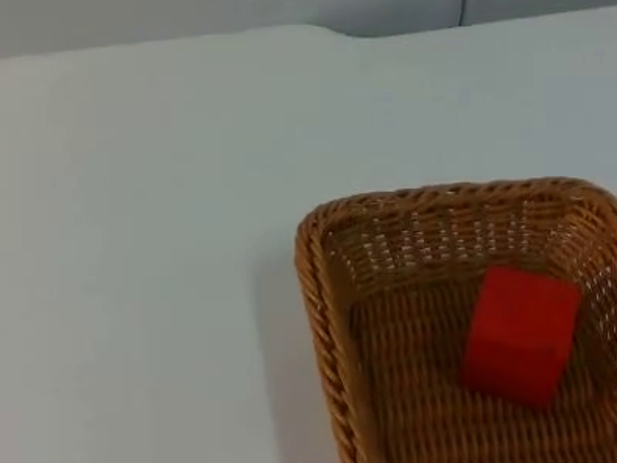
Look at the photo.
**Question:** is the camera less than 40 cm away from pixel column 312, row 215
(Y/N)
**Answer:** N

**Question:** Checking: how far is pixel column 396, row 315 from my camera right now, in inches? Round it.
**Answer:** 22 in

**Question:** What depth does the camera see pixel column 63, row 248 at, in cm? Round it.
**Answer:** 60 cm

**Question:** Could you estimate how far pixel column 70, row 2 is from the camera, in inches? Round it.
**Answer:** 27 in

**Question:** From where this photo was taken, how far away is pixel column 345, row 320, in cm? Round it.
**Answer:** 54 cm

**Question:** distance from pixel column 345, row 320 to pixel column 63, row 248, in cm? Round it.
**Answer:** 19 cm

